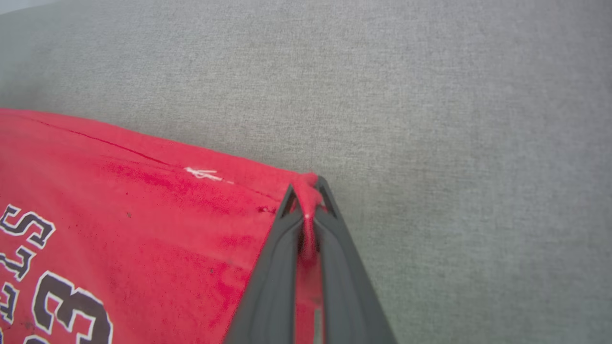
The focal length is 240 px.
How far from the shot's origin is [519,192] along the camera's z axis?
13.0 cm

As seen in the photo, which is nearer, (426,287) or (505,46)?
(426,287)

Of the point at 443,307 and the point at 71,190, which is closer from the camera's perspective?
the point at 443,307

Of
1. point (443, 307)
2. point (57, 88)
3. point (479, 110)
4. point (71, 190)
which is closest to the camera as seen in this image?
point (443, 307)

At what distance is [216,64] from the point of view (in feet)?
0.62

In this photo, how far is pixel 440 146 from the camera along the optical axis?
0.14 m

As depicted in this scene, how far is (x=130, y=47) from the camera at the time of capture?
217 mm

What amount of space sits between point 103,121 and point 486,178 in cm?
28.8

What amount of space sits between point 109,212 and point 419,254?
0.694ft

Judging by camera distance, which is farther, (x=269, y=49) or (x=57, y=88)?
(x=57, y=88)

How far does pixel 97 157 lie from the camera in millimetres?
175

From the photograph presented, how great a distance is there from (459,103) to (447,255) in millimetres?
96

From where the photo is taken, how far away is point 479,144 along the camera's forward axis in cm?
14.0

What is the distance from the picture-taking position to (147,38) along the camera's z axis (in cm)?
21.7

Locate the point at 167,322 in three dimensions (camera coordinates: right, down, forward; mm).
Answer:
(-84, 95, 138)

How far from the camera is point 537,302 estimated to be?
11.5 centimetres

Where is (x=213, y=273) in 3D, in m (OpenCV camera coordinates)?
(-0.056, 0.064, 0.141)

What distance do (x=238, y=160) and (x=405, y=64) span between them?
13.3cm

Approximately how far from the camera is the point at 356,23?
0.18 m

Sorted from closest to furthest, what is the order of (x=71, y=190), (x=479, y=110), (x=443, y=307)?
(x=443, y=307) < (x=479, y=110) < (x=71, y=190)

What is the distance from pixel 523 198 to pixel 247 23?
0.24m

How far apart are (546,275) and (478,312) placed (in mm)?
42

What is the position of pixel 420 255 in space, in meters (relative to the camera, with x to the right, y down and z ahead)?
(0.065, 0.049, 0.129)
